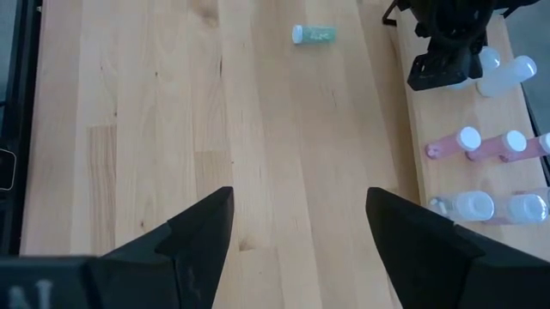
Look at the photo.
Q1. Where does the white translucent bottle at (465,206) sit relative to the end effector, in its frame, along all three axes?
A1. right by 196 millimeters, then down by 106 millimeters, then forward by 169 millimeters

